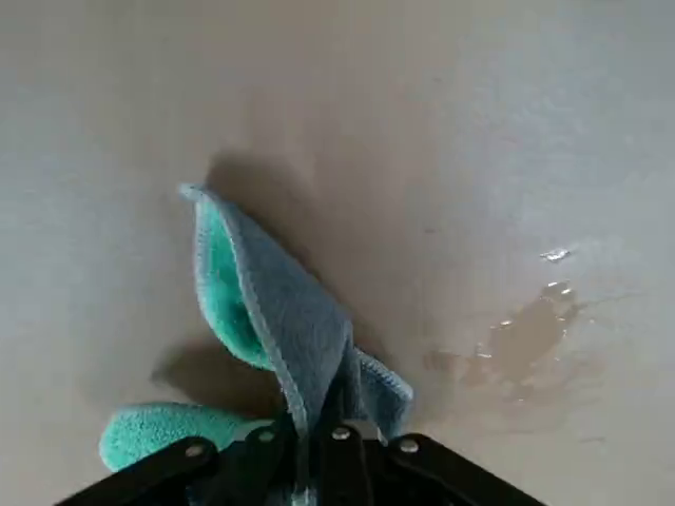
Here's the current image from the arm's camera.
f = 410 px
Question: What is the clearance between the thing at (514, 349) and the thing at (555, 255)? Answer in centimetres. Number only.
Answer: 1.0

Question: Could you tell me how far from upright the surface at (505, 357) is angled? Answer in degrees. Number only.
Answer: 90

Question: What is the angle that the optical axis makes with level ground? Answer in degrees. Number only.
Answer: 64

